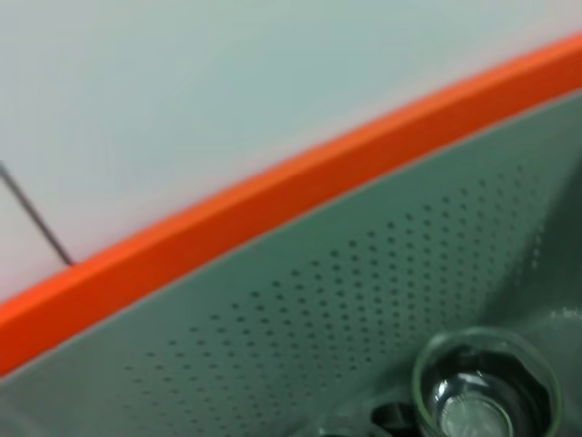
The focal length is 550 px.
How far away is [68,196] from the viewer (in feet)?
0.63

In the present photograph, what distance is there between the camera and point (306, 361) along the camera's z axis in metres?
0.29

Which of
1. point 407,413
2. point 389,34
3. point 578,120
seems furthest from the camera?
point 407,413

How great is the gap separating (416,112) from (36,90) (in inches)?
5.45

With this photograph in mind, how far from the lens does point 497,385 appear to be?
31.7 cm

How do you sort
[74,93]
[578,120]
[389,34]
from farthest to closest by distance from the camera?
[578,120] → [389,34] → [74,93]

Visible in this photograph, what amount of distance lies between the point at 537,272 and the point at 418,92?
0.17 meters

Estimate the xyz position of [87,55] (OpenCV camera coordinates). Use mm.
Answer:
(-59, -50, 168)

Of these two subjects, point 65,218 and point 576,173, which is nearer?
point 65,218

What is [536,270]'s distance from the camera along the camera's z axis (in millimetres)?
334

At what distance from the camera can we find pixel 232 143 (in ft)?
0.68

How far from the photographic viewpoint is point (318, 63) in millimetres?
203

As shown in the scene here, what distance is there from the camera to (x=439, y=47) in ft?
0.73

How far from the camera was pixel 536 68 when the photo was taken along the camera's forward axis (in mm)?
233

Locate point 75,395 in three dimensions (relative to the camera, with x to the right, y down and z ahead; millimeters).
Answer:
(-83, 69, 223)

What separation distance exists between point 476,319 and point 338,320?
109mm

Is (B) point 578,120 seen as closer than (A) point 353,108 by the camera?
No

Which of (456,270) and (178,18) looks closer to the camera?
(178,18)

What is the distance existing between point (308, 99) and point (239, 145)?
3.1 centimetres

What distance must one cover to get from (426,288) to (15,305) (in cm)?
19.7

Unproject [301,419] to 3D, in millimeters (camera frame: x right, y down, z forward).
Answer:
(9, 113, 319)

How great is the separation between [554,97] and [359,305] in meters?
0.13

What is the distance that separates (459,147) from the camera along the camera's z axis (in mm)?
241
